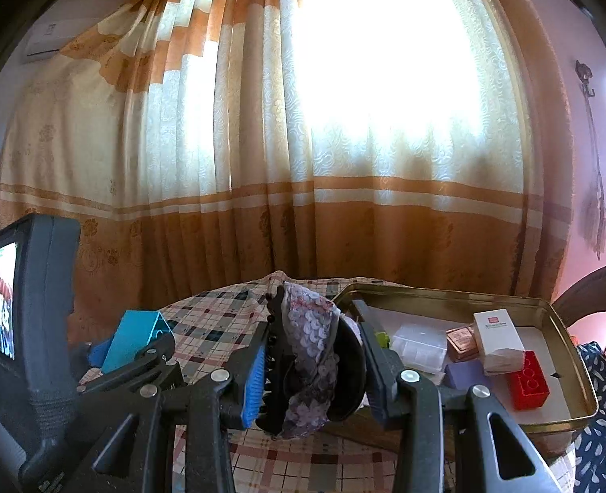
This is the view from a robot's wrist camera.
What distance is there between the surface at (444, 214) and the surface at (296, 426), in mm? 518 mm
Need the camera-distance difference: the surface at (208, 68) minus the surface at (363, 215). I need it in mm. 117 mm
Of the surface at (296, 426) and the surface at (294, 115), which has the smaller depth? The surface at (296, 426)
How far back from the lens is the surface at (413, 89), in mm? 456 mm
